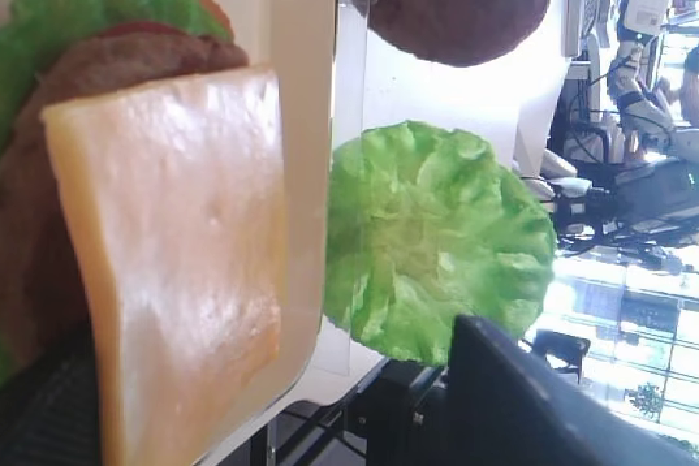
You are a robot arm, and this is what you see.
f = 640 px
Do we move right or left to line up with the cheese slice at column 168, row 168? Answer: left
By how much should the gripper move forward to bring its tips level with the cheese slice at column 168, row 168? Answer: approx. 0.6 cm
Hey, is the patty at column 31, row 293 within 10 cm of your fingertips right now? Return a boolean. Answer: true
